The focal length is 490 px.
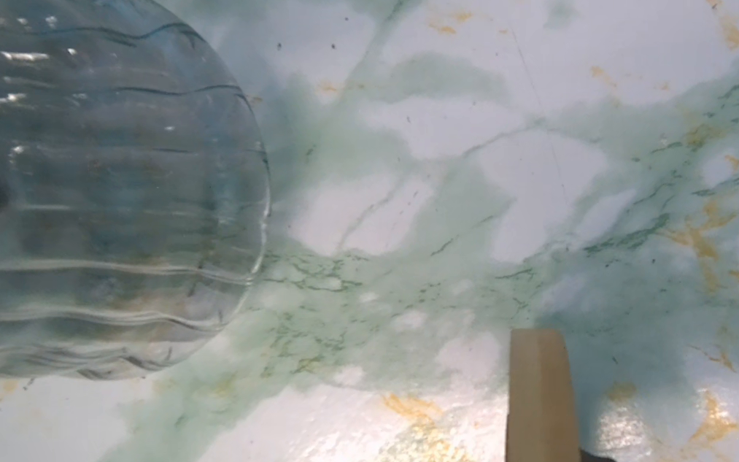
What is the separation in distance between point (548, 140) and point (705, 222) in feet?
0.179

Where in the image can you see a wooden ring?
[543, 447]

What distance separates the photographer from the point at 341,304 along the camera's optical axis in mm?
176

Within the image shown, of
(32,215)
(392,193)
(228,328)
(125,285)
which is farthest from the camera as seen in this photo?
(228,328)

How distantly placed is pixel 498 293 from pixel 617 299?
39mm

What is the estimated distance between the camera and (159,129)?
5.86 inches

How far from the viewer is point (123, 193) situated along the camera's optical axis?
140mm

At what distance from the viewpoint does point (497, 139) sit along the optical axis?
153mm

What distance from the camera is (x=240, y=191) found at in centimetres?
16.5

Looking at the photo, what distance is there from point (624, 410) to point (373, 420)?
0.086m

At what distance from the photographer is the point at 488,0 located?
15.3cm

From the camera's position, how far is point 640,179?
13.6 centimetres

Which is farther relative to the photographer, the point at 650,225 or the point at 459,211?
the point at 459,211

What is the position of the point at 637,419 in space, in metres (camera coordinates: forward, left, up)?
(0.138, -0.085, -0.057)

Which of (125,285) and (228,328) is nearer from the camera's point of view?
(125,285)

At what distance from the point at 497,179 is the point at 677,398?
0.089m

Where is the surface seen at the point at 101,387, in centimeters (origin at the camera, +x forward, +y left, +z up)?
(21.4, 9.1, -5.4)

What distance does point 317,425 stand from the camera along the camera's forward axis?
0.598 ft
